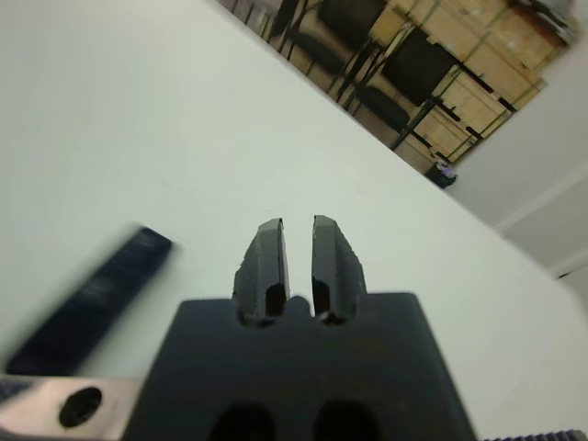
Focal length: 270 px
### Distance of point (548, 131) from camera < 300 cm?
yes

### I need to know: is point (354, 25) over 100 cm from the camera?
yes

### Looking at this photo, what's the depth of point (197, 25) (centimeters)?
~40.6 cm

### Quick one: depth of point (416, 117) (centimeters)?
~223.2 cm

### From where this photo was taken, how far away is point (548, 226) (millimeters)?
~2204 mm

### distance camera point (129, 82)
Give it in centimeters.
~25.6 cm

